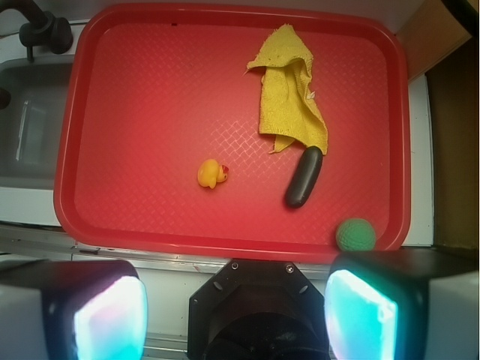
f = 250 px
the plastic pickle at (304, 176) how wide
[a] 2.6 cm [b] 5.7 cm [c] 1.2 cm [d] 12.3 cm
[a]
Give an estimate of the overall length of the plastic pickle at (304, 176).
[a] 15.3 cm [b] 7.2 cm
[b]
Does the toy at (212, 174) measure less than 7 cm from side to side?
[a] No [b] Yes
[b]
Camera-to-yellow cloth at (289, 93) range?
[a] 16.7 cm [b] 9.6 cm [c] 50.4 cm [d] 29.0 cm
[d]
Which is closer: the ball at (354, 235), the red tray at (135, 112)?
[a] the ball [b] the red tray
[a]
